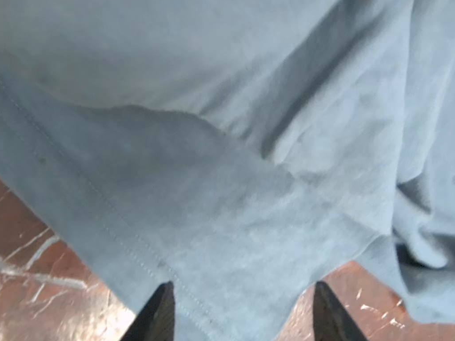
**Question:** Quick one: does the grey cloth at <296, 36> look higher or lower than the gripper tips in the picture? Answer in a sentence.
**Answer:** The grey cloth at <296, 36> is higher in the picture.

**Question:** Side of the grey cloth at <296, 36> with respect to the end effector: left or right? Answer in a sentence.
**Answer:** Relative to the end effector, the grey cloth at <296, 36> falls on the right.

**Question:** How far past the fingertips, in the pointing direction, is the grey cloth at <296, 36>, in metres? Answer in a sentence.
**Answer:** For the fingertips to be even with the grey cloth at <296, 36>, the arm must advance 0.055 m.

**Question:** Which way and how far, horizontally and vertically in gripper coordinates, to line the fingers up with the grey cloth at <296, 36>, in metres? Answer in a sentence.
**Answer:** Aligning the claw with the grey cloth at <296, 36> in gripper coordinates takes 0.022 m right and 0.067 m up.

